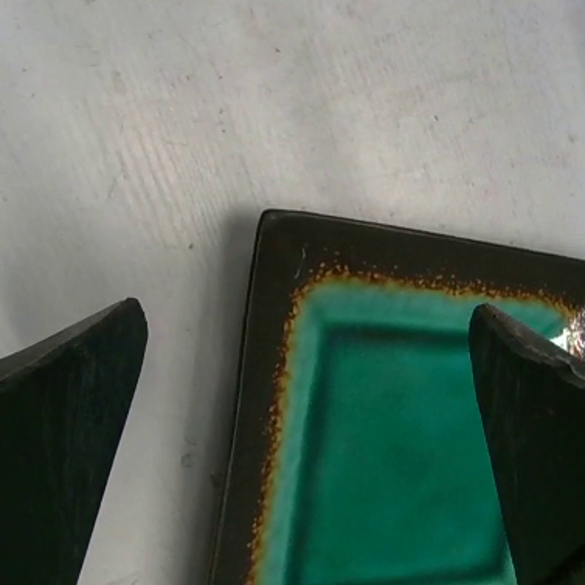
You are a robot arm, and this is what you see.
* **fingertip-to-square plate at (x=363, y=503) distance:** 0.152 m
